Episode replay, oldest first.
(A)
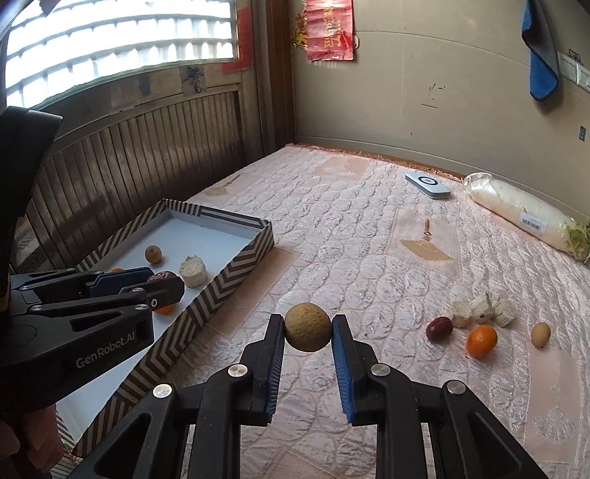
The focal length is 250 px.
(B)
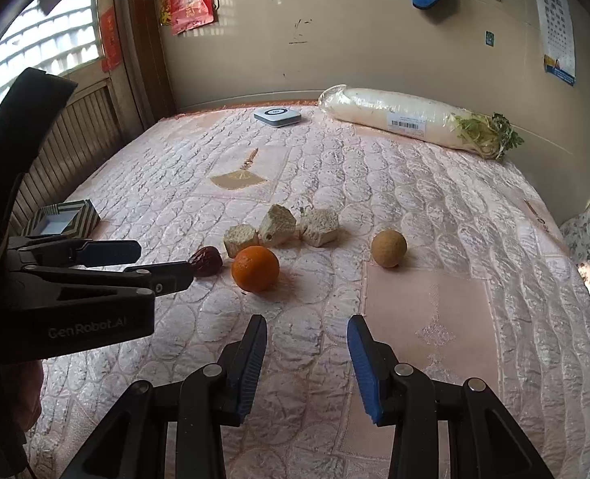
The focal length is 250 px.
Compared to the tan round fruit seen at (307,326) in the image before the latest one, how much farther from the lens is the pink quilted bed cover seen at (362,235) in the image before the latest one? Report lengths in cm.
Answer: 22.5 cm
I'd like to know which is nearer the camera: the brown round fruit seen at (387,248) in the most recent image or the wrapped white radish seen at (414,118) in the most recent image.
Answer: the brown round fruit
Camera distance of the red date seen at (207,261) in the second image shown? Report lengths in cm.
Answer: 17.9 cm
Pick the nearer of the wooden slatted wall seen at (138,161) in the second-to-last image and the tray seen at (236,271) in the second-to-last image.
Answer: the tray
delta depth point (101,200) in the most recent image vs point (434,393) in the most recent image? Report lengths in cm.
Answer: 25.3 cm
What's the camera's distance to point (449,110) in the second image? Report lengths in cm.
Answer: 28.0 cm
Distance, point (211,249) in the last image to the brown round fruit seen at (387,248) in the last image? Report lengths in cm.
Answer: 13.0 cm
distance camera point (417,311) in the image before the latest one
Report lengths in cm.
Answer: 22.3 cm
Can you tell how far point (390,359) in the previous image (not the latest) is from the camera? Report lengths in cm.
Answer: 18.5 cm
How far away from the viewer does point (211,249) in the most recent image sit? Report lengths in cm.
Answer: 18.4 cm
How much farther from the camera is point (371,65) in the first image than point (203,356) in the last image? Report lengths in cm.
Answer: 48.1 cm
